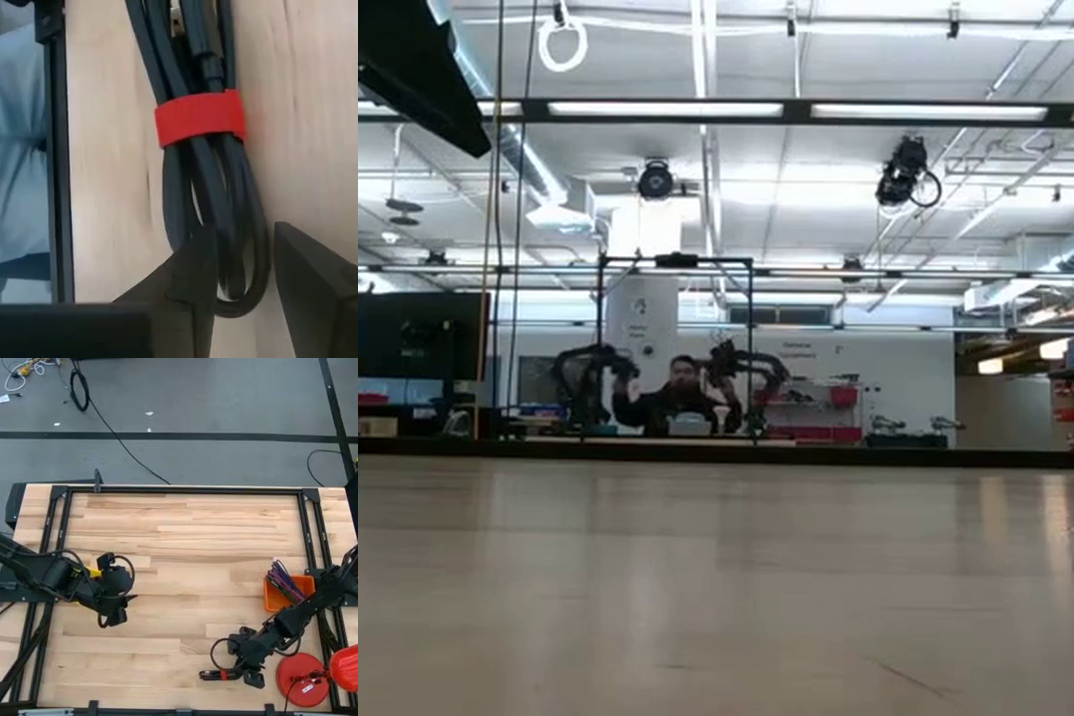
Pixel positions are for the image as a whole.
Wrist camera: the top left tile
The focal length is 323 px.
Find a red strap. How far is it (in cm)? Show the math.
Location: (198, 118)
Endpoints: (155, 121), (244, 114)
Size in the image = sqrt((244 - 155)^2 + (121 - 114)^2) = 89 px
Physical size: about 2.9 cm
Depth = focal length * physical size / size in the image = 323 * 2.9 / 89 = 10.5 cm
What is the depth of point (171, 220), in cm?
10.6
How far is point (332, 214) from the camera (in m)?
0.100
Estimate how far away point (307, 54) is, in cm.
10.6
